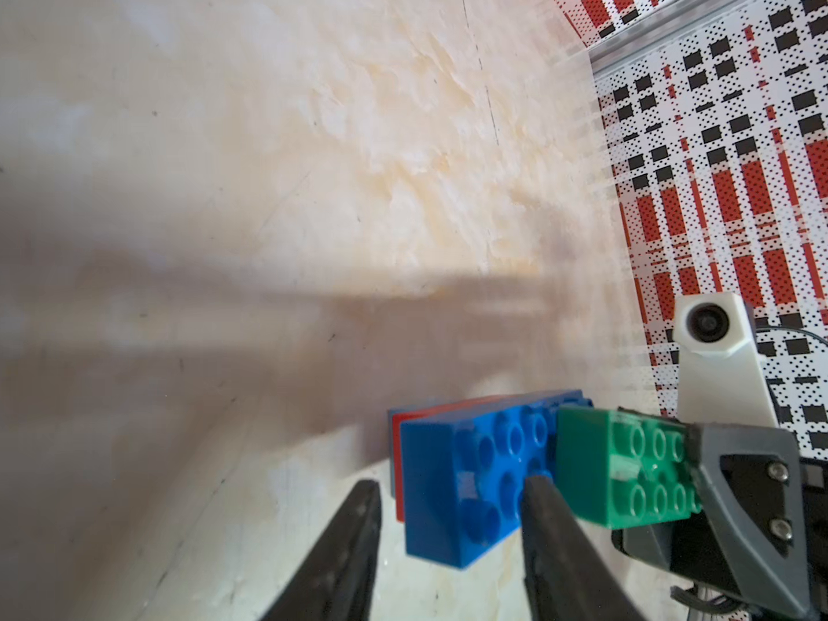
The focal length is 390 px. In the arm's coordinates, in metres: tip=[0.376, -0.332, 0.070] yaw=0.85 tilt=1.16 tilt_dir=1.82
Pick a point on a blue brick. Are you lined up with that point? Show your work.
Blue brick: at (494, 443)
Going straight down, the gripper lands at: (448, 496)
Gap right in the picture: about 0.016 m
Gap up in the picture: about 0.012 m
Picture right, in the arm's axes = (cos(yaw), sin(yaw)) = (cos(0.85), sin(0.85)) = (0.660, 0.751)
Picture up, in the arm's axes = (-sin(yaw), cos(yaw)) = (-0.751, 0.660)
Move = gap right * picture right + gap up * picture up = 0.016 * (0.660, 0.751) + 0.012 * (-0.751, 0.660) = (0.002, 0.020) m
Target = tip + move = (0.376, -0.332) + (0.002, 0.020) = (0.378, -0.312) m
Length of the move = sqrt(0.002^2 + 0.020^2) = 0.02010 m
Lined up (within 0.02 m)? 0.02010 >= 0.02, so no
